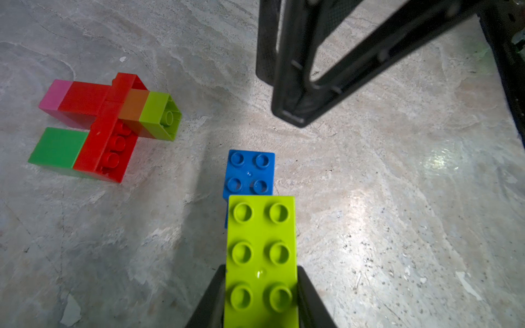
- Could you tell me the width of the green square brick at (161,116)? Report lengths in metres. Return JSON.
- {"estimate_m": 0.035}
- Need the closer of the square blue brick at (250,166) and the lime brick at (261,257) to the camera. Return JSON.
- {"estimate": "lime brick"}
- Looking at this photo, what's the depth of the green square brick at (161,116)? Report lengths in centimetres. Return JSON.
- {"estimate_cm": 16.4}
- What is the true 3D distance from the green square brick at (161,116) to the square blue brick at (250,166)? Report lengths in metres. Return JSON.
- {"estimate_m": 0.100}
